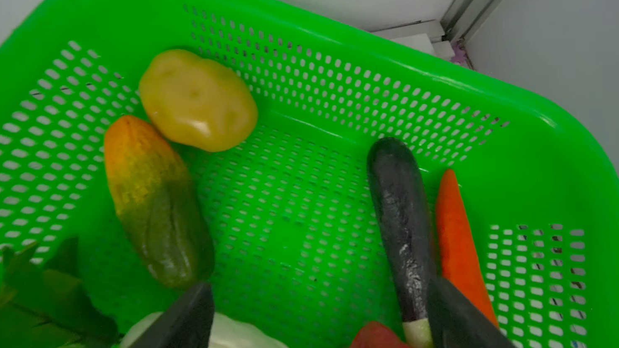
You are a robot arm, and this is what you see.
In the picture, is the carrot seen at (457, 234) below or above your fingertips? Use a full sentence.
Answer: In the picture, the carrot seen at (457, 234) is above the fingertips.
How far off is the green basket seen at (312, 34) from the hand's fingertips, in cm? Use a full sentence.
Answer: The green basket seen at (312, 34) is located 14.8 cm from the end effector's fingertips.
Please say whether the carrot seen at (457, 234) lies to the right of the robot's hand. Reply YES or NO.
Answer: YES
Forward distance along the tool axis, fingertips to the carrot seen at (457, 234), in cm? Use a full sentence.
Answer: For the fingertips to be even with the carrot seen at (457, 234), the arm must advance 9.9 cm.
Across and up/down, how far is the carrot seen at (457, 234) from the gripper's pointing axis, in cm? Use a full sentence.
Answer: To line the gripper up with the carrot seen at (457, 234) in its own frame, it should move 11.1 cm right and 7.6 cm down.
